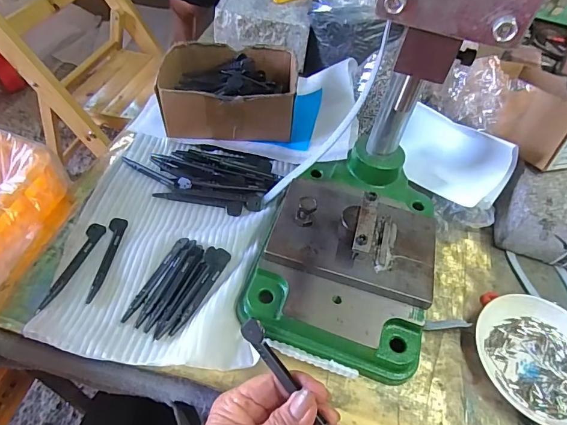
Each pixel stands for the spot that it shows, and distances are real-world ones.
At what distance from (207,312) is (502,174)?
0.343 meters

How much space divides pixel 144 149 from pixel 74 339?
0.241m

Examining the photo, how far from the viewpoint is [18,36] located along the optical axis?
2.423 feet

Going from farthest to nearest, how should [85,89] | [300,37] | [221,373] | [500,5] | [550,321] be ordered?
[85,89] → [300,37] → [550,321] → [221,373] → [500,5]

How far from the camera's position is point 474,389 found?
13.52 inches

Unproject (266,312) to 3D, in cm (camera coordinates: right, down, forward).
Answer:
(-1.5, 8.8, 34.6)

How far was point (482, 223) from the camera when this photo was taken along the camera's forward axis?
43.1 centimetres

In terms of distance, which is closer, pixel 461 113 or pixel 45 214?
pixel 45 214

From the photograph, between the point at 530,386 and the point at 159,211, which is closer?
the point at 530,386

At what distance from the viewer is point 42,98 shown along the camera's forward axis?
0.854 m

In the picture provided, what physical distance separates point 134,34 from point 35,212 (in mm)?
781

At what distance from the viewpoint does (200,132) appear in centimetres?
48.2

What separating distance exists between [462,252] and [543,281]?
0.087 m

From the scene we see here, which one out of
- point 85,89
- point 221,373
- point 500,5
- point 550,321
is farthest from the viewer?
point 85,89

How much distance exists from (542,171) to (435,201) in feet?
0.364

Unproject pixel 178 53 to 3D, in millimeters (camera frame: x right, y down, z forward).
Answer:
(-135, -204, 512)

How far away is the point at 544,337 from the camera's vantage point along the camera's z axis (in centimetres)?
37.9

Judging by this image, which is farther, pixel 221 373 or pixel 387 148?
pixel 387 148

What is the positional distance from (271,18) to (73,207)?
1.192ft

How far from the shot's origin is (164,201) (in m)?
0.431

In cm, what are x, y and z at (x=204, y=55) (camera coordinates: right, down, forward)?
(-10.4, -20.7, 52.3)

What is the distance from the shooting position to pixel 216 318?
342mm

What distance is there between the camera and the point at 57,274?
1.176 feet
